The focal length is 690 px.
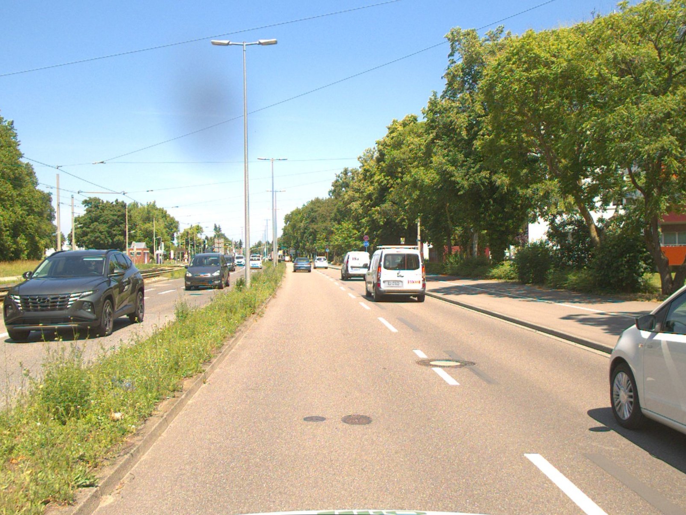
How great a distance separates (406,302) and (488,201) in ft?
54.4

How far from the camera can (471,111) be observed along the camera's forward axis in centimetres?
3695

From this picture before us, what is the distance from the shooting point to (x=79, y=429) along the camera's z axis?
4.87m

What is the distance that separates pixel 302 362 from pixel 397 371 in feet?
5.07

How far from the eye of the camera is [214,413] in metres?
6.75

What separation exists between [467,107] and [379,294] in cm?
1721

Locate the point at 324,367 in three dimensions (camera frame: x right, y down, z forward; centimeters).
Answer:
(-25, 144, 958)

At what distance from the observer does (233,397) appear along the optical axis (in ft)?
24.7

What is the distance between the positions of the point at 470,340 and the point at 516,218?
27075mm

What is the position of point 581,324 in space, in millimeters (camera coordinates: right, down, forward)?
(4986, 1335, 14573)

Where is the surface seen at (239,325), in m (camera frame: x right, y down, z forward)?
(-2.07, 1.30, 13.89)

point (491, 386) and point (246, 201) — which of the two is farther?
point (246, 201)

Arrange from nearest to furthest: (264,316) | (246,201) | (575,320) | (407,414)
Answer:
(407,414), (575,320), (264,316), (246,201)

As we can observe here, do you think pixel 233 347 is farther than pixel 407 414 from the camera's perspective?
Yes

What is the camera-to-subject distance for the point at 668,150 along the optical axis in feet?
62.9

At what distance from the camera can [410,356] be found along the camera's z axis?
10.7m

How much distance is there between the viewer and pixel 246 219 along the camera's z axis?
2442 cm

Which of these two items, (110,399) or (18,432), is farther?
(110,399)

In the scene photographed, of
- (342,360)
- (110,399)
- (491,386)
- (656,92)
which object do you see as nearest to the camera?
(110,399)

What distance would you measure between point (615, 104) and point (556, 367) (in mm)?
12396

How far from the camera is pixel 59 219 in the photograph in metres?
75.1

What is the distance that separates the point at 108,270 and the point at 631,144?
14056mm

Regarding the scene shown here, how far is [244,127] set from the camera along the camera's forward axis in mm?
24439
